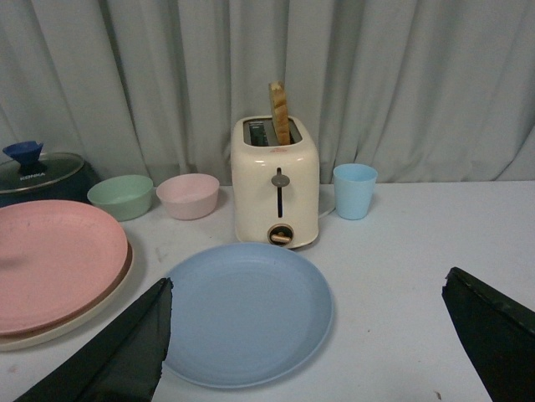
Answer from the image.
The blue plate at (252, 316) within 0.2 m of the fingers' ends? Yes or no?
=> no
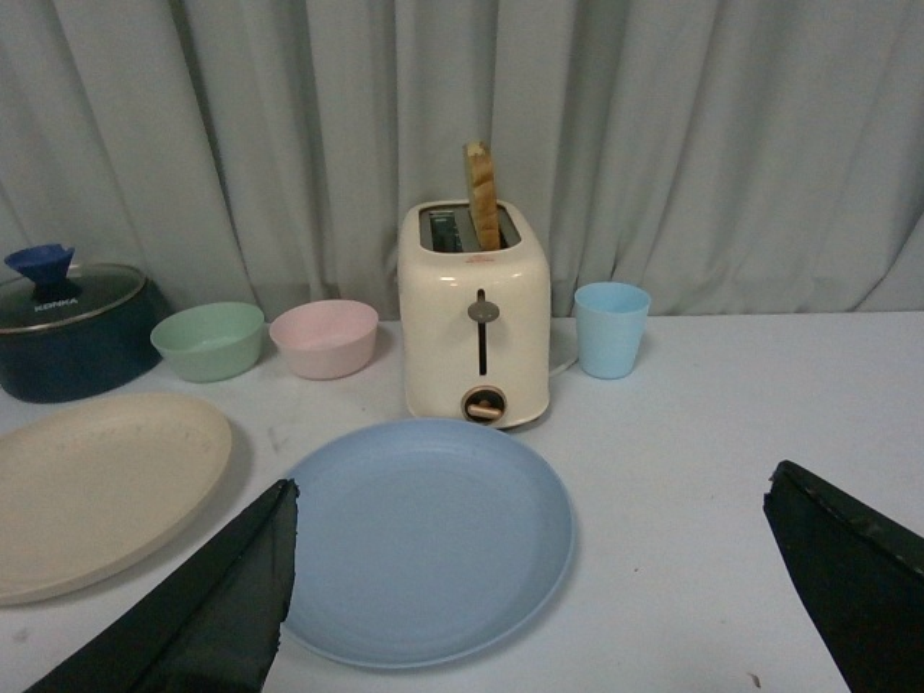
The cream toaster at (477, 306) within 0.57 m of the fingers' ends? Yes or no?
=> yes
